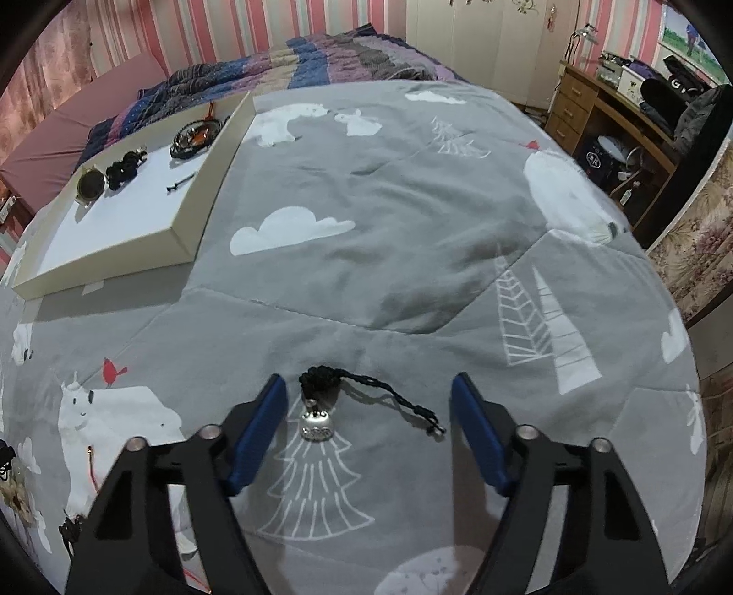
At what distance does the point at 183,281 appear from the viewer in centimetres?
15.4

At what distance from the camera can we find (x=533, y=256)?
160 mm

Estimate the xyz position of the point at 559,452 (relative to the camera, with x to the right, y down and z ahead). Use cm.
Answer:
(5.7, 4.6, 6.1)

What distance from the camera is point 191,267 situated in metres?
0.159

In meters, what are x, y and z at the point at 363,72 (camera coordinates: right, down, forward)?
(-0.013, -0.901, 0.844)

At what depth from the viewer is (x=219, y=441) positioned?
0.216 feet

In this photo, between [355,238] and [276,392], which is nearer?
[276,392]

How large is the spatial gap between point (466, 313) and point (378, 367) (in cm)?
5.5

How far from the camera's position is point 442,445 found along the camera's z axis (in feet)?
0.364

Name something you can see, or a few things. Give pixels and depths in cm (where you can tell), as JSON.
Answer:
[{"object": "silver charm", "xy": [317, 423], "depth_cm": 11.6}, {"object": "wooden desk", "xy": [609, 119]}]

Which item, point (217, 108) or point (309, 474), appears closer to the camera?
point (309, 474)

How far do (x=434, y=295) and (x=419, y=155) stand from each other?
0.130 meters

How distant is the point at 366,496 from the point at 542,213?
21.6cm

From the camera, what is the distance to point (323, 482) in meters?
0.103

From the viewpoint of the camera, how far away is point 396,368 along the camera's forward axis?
129 millimetres

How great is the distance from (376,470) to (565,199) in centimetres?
24.2

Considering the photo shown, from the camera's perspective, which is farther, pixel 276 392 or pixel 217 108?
pixel 217 108

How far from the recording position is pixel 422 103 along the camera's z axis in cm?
26.3
